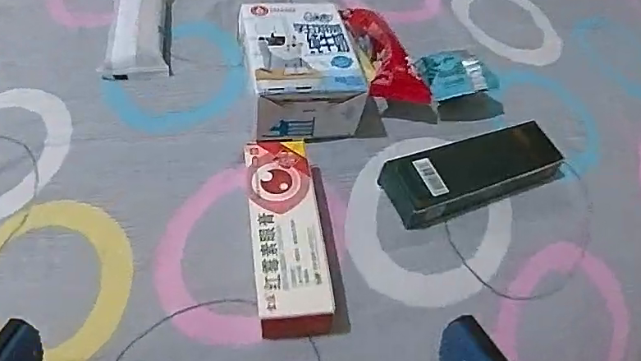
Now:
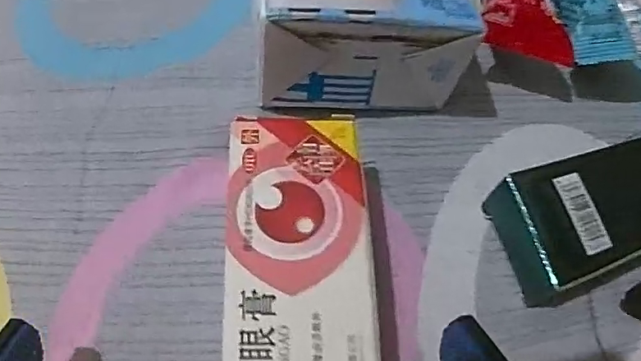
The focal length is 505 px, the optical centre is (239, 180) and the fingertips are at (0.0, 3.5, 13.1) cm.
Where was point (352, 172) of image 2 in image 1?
[304, 164]
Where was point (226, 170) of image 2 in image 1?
[244, 169]
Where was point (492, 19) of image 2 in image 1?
[378, 82]
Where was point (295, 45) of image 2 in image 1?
[273, 107]
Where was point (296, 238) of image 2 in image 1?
[280, 192]
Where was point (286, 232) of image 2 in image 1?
[275, 189]
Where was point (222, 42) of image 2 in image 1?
[232, 107]
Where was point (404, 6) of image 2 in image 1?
[326, 83]
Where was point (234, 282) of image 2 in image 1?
[255, 211]
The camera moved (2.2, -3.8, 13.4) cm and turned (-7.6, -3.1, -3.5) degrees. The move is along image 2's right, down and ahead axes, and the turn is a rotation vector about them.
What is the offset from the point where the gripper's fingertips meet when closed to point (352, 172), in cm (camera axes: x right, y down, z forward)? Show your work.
Match in image 1: (304, 164)
Lens distortion: small
Corrected for the turn = (304, 164) rotated by (7.6, 3.1, 3.5) degrees = (336, 101)
Disparity in y = 101 - 172 = -71 px
Pixels from centre = 101 - 180 = -79 px
Depth = (focal length * move down - pixels from centre * move ahead) / disparity = (505 * (-3.8) - (-79) * 13.4) / (-71) = (-1919 - (-1058.6)) / (-71) = -860.4 / (-71) = 12.1 cm
Right of the camera = (x - centre x) * depth / focal length = (352 - 239) * 12.1 / 505 = 2.7 cm
Down from the camera = (y - centre y) * depth / focal length = (172 - 180) * 12.1 / 505 = -0.2 cm
From the fingertips = (right, down, depth) - fingertips = (2.7, -0.2, 12.1) - (0.0, 3.5, 13.1) = (2.7, -3.7, -1.0) cm
If I closed now, would that point be between the fingertips? no
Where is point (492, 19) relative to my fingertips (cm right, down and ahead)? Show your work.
Match in image 1: (378, 82)
Lens distortion: too large to triangulate
Depth ~ 14.5 cm
Right of the camera ~ 8.3 cm
Down from the camera ~ -5.3 cm
From the fingertips = (right, down, depth) - fingertips = (8.3, -5.3, 14.5) - (0.0, 3.5, 13.1) = (8.3, -8.8, 1.4) cm
If I closed now, would that point be between the fingertips? no
